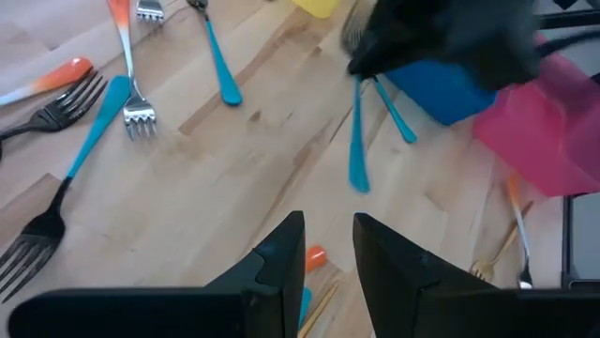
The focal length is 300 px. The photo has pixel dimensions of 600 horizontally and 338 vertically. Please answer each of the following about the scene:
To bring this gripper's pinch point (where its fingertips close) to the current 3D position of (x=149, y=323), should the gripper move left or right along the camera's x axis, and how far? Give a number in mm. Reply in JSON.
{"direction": "left", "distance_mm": 28}

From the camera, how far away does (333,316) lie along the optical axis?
0.909 ft

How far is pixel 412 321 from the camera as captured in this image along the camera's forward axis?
0.207ft

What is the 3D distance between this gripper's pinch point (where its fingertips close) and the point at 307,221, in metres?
0.198

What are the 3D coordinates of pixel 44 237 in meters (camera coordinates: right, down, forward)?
(-0.189, 0.048, 0.220)

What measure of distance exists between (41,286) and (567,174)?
602mm

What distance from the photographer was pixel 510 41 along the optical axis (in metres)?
0.164

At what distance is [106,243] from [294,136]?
0.202 metres

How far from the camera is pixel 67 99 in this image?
26.4 centimetres

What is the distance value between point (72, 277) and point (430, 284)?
25.7cm

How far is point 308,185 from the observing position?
1.054 ft

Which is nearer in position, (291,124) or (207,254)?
(207,254)

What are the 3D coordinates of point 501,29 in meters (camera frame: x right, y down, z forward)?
(0.107, -0.077, 0.162)

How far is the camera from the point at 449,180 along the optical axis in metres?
0.401

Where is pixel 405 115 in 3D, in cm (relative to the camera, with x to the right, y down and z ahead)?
(14.3, -7.9, 42.1)

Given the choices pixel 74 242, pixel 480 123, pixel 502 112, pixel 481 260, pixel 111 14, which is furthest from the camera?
pixel 480 123

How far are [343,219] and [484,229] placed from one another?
204mm

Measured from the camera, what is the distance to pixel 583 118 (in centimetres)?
54.3

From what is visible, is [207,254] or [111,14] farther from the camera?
[111,14]

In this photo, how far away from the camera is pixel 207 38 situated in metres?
0.348

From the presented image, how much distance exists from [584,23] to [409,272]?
70.4 centimetres

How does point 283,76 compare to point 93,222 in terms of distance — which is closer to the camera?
point 93,222

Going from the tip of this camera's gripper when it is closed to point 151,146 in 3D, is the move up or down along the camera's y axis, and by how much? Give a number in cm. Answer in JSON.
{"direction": "up", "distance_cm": 4.2}

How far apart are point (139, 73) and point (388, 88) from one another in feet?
1.027

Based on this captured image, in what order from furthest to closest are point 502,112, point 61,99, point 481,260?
point 502,112
point 481,260
point 61,99

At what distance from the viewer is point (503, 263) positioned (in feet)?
1.241

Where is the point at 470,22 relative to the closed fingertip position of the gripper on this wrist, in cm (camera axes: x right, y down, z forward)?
(9.0, -10.9, 7.0)
